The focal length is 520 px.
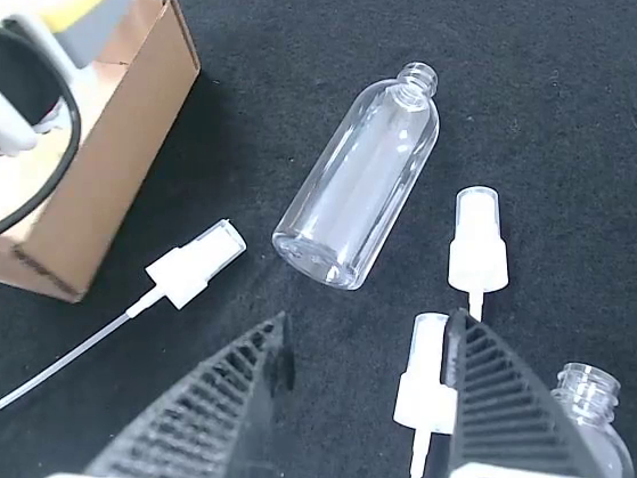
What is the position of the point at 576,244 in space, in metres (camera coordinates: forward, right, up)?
(0.215, 0.107, -0.002)

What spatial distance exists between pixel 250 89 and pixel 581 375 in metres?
0.200

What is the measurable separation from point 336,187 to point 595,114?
0.426 feet

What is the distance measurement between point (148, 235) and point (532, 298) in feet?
0.560

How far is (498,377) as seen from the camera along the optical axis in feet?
0.343

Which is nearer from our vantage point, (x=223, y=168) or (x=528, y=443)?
(x=528, y=443)

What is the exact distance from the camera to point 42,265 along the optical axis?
20.3 centimetres

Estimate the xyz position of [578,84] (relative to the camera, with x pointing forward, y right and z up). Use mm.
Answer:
(246, 123, 73)

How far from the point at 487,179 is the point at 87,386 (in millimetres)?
194

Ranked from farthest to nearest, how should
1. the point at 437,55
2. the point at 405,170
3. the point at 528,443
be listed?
the point at 437,55 → the point at 405,170 → the point at 528,443

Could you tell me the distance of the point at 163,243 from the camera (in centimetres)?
23.9

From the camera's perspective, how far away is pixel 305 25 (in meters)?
0.282

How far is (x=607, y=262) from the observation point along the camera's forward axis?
0.210 metres

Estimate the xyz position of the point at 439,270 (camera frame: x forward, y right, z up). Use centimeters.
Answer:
(21.8, 5.1, -1.4)

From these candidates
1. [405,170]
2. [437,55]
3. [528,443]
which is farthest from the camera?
[437,55]

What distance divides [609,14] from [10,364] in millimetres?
327

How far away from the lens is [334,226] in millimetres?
200

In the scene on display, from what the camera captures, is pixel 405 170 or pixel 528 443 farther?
pixel 405 170

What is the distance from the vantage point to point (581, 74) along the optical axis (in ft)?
0.814

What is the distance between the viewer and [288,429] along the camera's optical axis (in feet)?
0.650

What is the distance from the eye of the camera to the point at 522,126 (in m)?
0.241

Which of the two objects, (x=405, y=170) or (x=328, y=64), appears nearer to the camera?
(x=405, y=170)

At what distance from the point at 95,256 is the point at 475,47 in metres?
0.209
